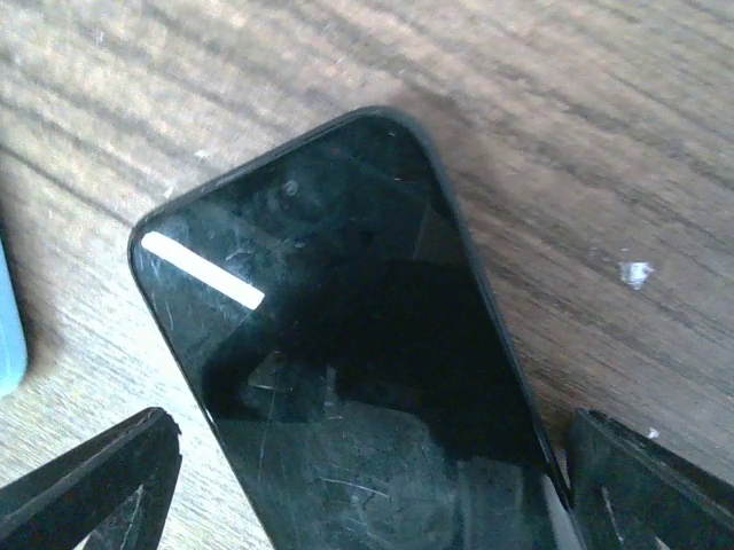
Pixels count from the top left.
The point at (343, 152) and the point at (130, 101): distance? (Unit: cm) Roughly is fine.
Just about 6 cm.

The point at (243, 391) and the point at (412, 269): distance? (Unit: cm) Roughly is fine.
Just about 5 cm.

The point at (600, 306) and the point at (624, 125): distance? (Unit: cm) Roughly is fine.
Just about 3 cm.

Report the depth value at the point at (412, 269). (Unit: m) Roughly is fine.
0.08 m from the camera.

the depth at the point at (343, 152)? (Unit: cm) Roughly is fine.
Its depth is about 8 cm.

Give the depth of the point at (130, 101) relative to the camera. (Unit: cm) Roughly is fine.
The camera is 10 cm from the point at (130, 101).

